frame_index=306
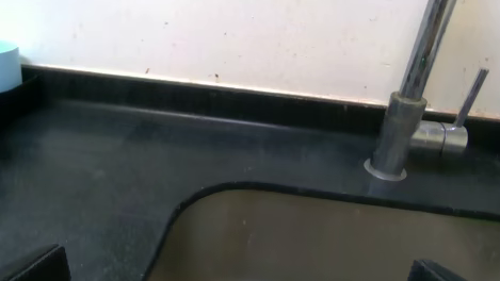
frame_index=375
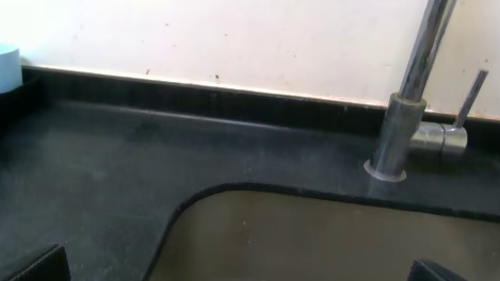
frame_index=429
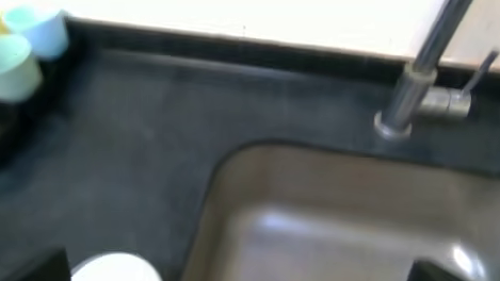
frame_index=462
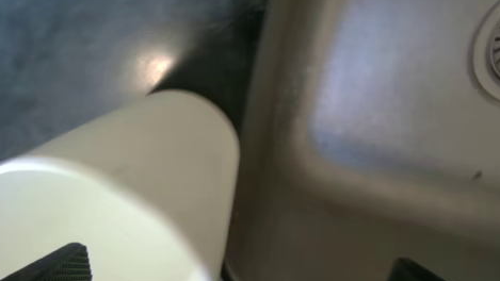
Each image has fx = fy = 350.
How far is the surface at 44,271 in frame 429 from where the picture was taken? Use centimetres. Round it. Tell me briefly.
8cm from the camera.

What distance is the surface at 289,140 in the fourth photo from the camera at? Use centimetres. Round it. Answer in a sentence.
It's roughly 17cm from the lens.

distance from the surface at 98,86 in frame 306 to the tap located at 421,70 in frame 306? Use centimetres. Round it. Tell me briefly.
Approximately 41cm.

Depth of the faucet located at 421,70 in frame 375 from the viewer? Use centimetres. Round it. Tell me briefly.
About 36cm.

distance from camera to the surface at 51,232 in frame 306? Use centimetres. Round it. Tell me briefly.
Approximately 29cm.

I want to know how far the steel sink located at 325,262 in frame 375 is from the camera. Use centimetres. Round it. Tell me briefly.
Around 33cm.

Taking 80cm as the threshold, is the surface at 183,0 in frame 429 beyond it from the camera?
no

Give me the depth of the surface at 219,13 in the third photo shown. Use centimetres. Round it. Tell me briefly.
Around 49cm.

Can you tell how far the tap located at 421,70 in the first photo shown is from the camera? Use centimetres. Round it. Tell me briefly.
Depth: 36cm.

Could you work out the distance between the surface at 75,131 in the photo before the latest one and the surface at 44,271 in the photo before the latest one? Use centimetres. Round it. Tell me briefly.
approx 40cm

